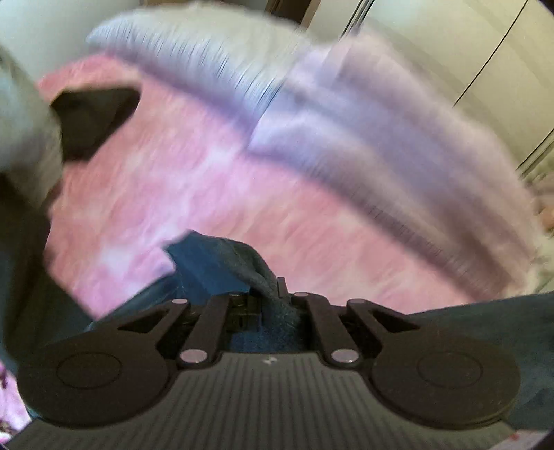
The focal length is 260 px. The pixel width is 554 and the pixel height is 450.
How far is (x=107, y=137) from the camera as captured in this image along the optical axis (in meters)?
0.378

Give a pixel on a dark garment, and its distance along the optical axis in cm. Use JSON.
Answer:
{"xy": [94, 118], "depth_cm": 34.2}

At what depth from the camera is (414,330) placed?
68 mm

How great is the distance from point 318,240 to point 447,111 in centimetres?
33.8

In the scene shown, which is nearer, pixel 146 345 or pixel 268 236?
pixel 146 345

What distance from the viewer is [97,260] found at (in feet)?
0.928

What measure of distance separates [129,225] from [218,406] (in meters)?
0.345

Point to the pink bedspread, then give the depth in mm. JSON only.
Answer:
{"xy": [215, 180], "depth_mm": 418}

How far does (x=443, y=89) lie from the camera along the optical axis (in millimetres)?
1381

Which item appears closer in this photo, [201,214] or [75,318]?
[75,318]

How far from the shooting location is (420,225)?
0.467 meters

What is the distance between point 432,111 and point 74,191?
2.002ft

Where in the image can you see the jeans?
[222,263]

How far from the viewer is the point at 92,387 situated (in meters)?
0.041

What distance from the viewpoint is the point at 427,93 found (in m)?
0.348

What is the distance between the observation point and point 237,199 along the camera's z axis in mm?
413

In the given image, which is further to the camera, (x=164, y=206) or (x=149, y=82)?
(x=149, y=82)

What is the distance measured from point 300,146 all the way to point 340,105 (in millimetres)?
107

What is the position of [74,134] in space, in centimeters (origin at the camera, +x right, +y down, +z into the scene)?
(-35.8, -16.5, 32.6)

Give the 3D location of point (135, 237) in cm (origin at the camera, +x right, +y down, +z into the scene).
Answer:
(-19.6, 1.2, 32.0)
